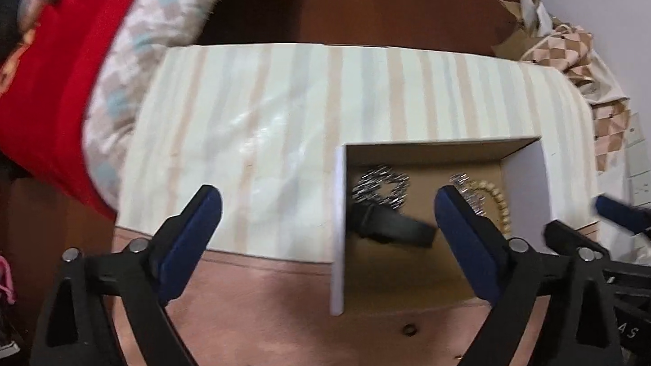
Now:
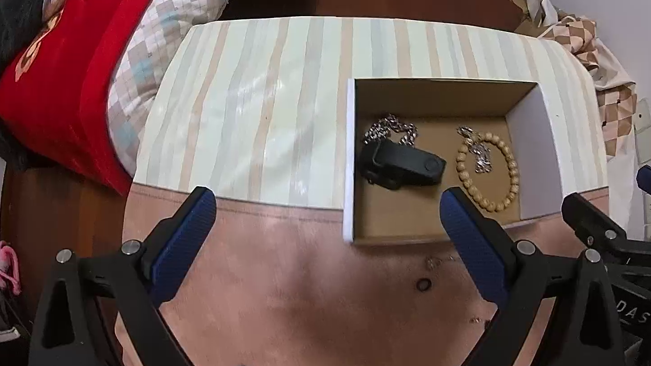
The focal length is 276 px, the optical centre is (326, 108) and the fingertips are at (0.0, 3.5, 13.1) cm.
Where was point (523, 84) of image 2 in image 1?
[522, 140]
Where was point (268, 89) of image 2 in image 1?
[250, 131]
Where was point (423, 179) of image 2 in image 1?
[414, 242]
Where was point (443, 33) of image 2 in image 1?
[440, 65]
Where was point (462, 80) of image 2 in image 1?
[461, 141]
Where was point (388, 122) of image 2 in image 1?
[378, 174]
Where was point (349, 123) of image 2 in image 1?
[338, 179]
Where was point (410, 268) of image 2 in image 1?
[398, 319]
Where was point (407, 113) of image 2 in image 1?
[399, 162]
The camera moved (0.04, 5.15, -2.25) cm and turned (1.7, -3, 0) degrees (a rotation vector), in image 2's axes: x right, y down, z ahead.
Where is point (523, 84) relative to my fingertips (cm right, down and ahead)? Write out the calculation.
Match in image 1: (522, 140)
Lens distortion: too large to triangulate
Estimated depth ≈ 19.7 cm
Right of the camera ≈ 17.2 cm
Down from the camera ≈ -2.1 cm
From the fingertips = (right, down, depth) - fingertips = (17.2, -2.1, 19.7) - (0.0, 3.5, 13.1) = (17.2, -5.6, 6.6) cm
Would the fingertips close on that exact spot? no
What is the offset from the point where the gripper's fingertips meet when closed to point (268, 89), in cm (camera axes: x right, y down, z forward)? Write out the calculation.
Match in image 1: (250, 131)
Lens distortion: small
With the camera's turn undone = (250, 131) rotated by (-1.7, 3, 0) degrees = (265, 139)
Parallax in y = 139 - 89 = 50 px
Pixels from centre = 139 - 108 = 31 px
Depth = (focal length × move down - pixels from centre × move ahead) / parallax = (276 × 5.15 - 31 × (-2.25)) / 50 = (1421.4 - (-69.75)) / 50 = 1491.15 / 50 = 29.8 cm
Right of the camera = (x - centre x) × depth / focal length = (268 - 326) × 29.8 / 276 = -6.3 cm
Down from the camera = (y - centre y) × depth / focal length = (89 - 108) × 29.8 / 276 = -2.1 cm
From the fingertips = (right, down, depth) - fingertips = (-6.3, -2.1, 29.8) - (0.0, 3.5, 13.1) = (-6.3, -5.6, 16.7) cm
Would the fingertips close on that exact spot? no
